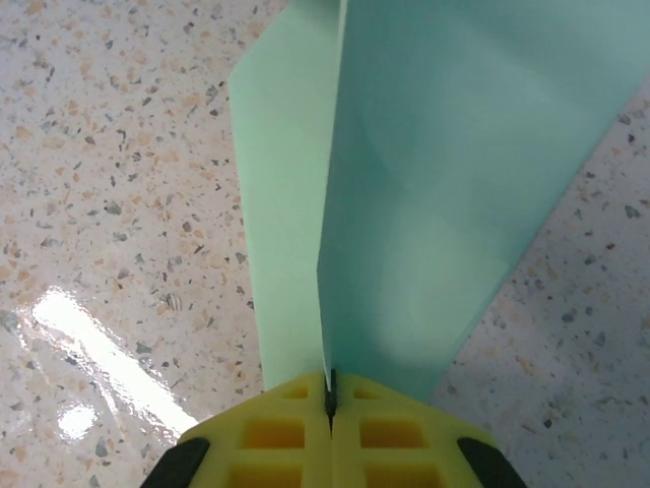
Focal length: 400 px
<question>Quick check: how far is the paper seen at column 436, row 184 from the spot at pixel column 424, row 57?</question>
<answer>roughly 3.7 cm</answer>
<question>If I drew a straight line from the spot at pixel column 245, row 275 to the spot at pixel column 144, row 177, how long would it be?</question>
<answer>roughly 3.8 cm</answer>
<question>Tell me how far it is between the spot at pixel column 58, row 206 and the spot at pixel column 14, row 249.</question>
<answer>roughly 1.6 cm</answer>
